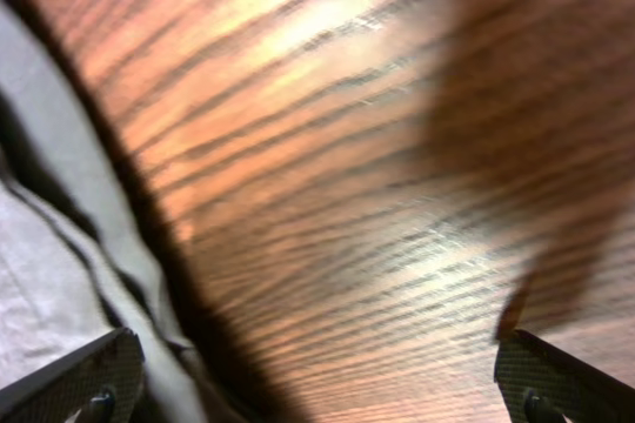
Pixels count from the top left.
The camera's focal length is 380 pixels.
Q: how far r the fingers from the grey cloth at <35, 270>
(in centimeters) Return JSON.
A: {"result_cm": 9.3}
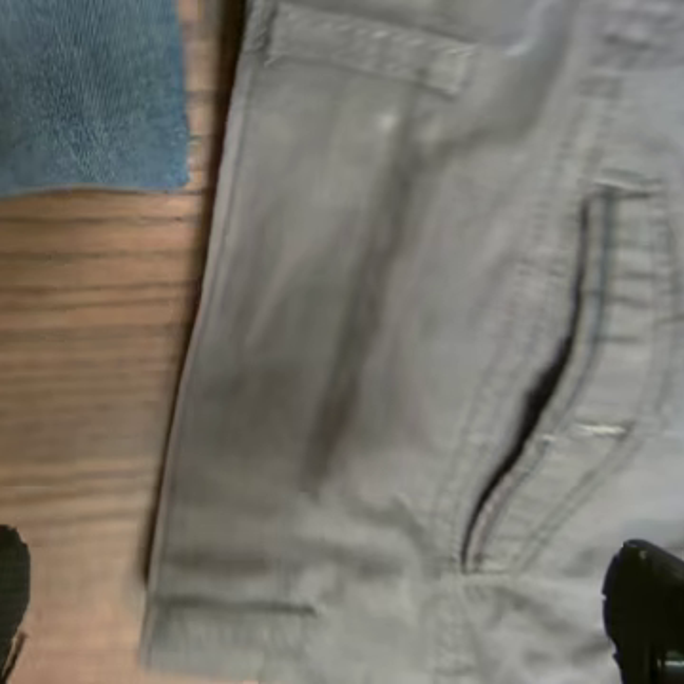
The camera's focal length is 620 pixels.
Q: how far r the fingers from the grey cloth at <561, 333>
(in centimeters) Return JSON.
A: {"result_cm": 13.0}
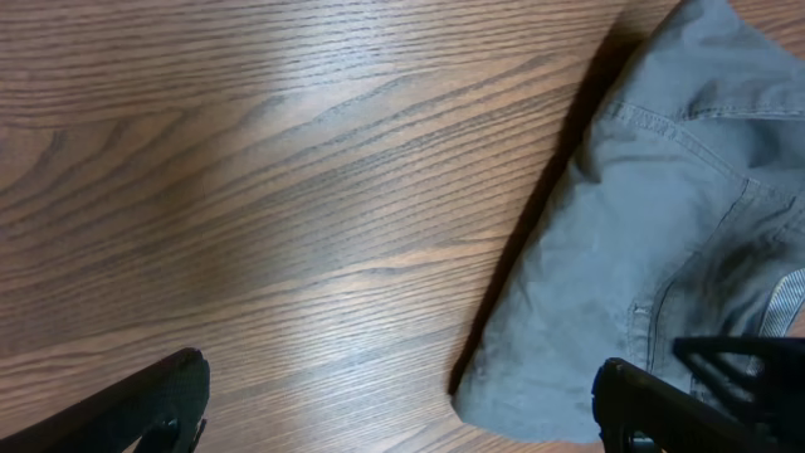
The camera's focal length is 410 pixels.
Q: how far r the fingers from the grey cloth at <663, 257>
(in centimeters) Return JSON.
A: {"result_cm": 32.2}
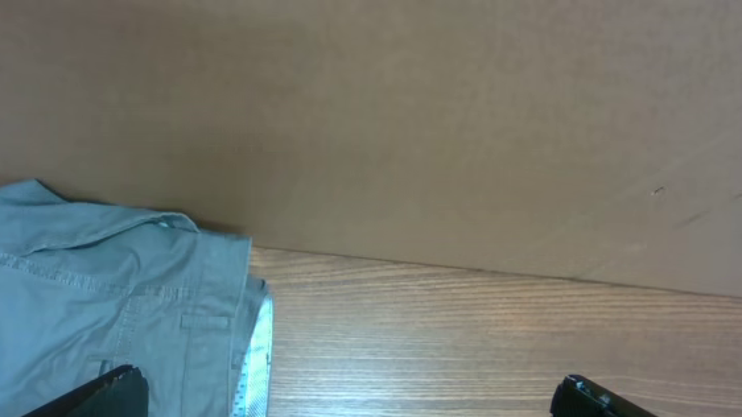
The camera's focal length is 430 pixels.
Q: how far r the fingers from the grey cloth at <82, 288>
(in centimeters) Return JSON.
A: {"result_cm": 34.8}
